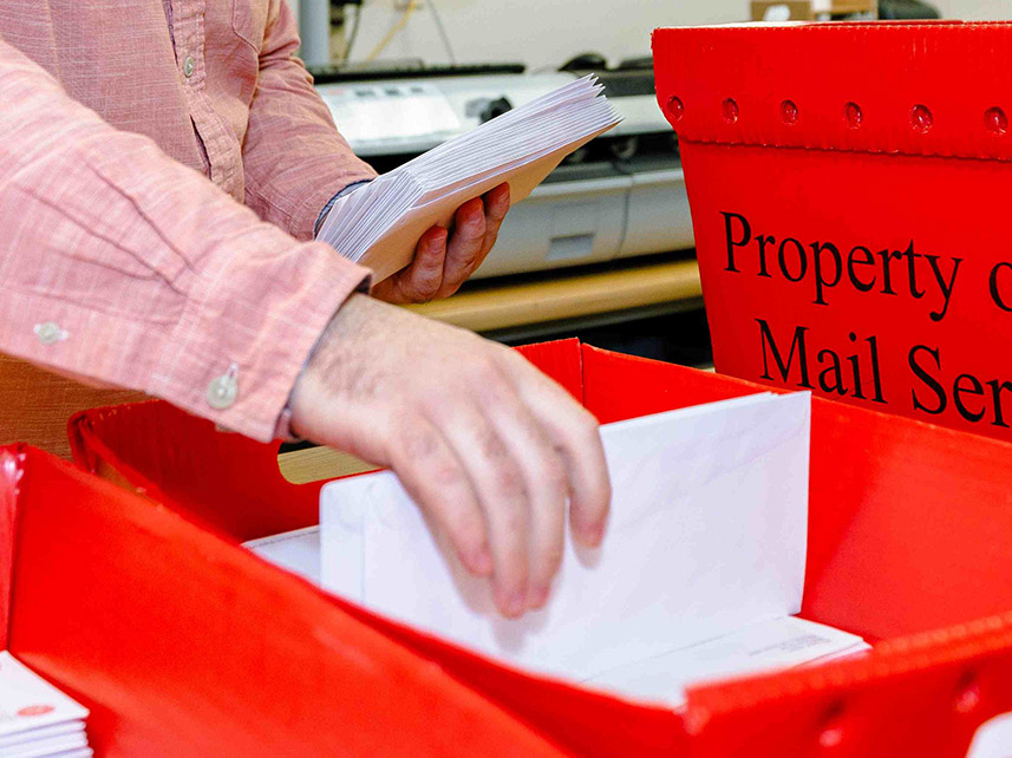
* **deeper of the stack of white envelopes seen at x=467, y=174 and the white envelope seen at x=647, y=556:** the stack of white envelopes
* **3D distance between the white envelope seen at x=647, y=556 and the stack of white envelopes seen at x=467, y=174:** 0.311 m
